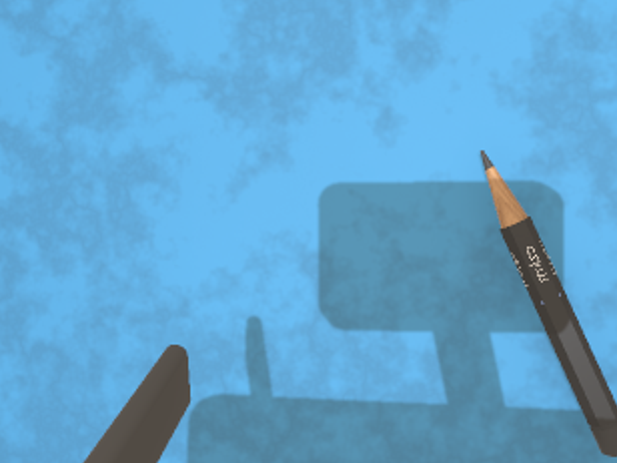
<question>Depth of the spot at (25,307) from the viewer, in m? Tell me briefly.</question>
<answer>Relative to the camera, the spot at (25,307) sits at a depth of 0.199 m.</answer>
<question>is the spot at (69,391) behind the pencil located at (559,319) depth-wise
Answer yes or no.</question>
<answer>yes</answer>
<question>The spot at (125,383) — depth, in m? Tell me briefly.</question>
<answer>The spot at (125,383) sits 0.193 m from the camera.</answer>
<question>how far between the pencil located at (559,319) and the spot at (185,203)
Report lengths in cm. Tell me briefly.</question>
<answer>distance from the pencil located at (559,319) to the spot at (185,203) is roughly 11.4 cm</answer>
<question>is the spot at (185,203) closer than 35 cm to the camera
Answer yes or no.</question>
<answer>yes</answer>
